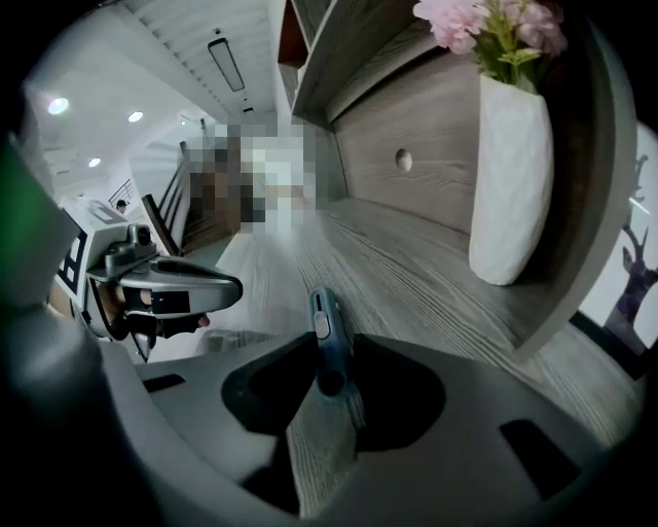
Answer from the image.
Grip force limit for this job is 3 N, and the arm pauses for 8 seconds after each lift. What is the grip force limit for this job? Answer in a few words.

3 N

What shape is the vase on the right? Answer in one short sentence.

It is tall and roughly cylindrical, with a faceted surface.

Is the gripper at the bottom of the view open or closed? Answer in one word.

Open

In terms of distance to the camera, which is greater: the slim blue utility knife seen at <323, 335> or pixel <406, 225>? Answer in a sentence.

I'd go with pixel <406, 225>.

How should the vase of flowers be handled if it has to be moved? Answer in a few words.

Grip gently and keep it upright.

